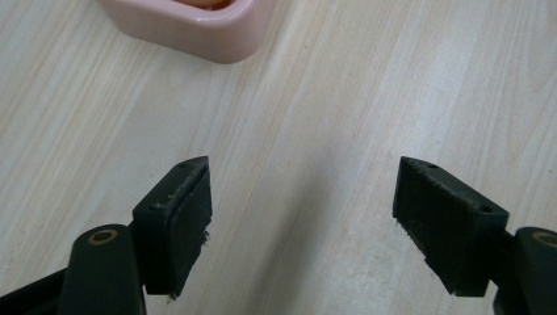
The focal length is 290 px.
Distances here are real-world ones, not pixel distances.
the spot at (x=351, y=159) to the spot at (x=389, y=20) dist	3 in
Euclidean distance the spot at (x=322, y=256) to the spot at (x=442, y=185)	3 in
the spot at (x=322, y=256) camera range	6 in
